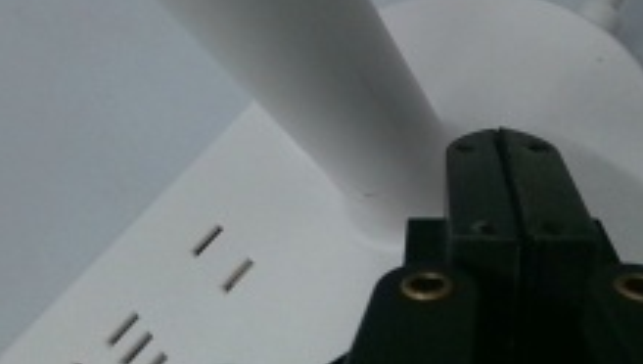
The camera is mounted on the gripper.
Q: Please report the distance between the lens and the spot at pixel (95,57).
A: 252 millimeters
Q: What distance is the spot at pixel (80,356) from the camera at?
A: 145 millimeters
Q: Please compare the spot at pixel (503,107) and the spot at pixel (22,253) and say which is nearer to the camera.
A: the spot at pixel (503,107)
